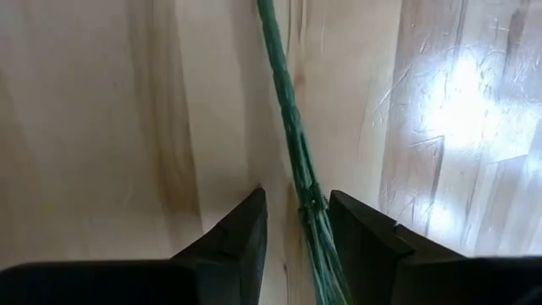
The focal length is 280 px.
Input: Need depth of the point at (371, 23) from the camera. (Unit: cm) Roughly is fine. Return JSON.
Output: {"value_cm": 11}
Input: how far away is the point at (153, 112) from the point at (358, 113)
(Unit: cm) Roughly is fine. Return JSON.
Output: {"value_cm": 8}
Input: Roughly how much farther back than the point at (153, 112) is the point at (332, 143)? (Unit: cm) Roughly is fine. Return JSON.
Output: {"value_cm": 3}
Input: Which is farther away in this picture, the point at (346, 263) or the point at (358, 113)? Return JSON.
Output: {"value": "point at (358, 113)"}
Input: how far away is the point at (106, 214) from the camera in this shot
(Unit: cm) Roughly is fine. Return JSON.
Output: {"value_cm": 9}
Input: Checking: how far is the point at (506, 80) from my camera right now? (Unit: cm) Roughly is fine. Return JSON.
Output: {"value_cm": 16}
